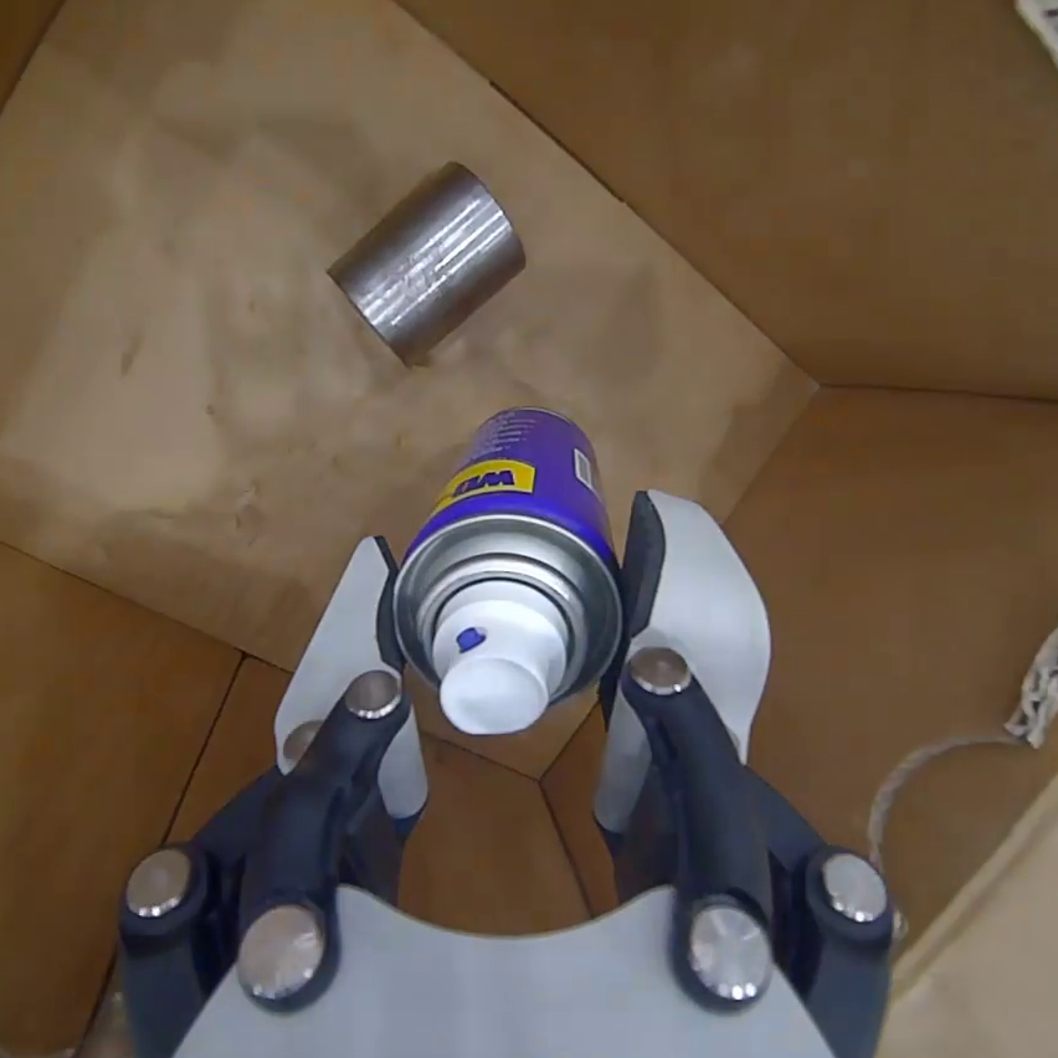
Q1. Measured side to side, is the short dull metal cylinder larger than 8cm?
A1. No.

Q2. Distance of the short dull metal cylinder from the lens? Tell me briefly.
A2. Estimated at 18.3cm.

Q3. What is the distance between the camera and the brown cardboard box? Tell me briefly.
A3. 12.5cm.

